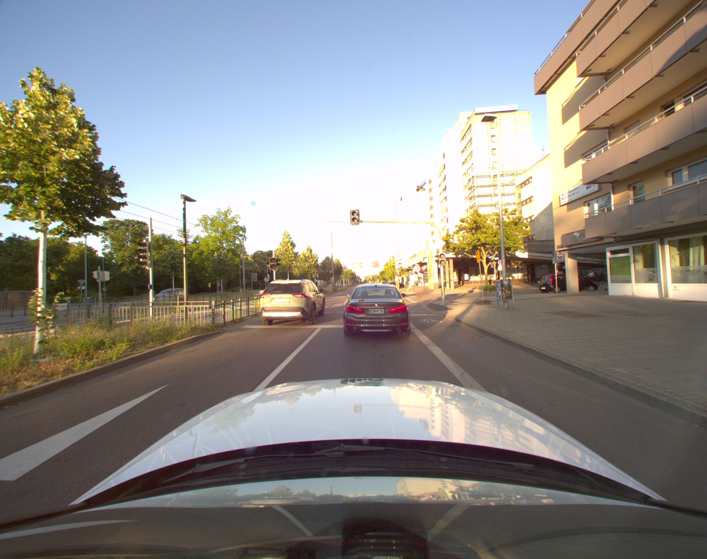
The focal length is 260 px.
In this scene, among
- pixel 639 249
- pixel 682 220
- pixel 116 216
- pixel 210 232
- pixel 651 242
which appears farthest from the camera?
pixel 210 232

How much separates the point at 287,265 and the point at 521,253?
30.7 metres

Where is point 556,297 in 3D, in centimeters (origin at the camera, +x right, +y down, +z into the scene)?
(1097, 108, 1465)

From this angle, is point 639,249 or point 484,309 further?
point 639,249

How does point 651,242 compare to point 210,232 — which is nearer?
point 651,242

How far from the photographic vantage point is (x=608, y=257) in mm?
14277

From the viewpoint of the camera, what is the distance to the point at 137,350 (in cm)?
575

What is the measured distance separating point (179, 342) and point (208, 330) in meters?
2.02

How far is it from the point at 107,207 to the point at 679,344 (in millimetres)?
12699

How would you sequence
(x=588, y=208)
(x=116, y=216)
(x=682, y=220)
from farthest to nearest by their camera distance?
1. (x=588, y=208)
2. (x=682, y=220)
3. (x=116, y=216)

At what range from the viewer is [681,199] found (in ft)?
30.5

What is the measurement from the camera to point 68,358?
491 cm

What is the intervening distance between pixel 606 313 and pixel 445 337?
5971 mm

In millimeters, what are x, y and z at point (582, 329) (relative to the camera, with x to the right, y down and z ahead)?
(5677, 1274, 6704)

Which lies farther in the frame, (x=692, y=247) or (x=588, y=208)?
(x=588, y=208)

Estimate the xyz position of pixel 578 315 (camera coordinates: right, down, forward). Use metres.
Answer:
(7.16, 1.19, 8.62)

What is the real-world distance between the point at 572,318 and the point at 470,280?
41.1 m

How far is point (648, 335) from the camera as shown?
567 cm

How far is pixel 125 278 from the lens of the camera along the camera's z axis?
49.4 metres

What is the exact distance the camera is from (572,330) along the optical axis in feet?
21.8

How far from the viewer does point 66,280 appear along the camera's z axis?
5607cm

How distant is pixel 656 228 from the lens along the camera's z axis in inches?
453

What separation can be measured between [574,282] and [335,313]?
15.7 m
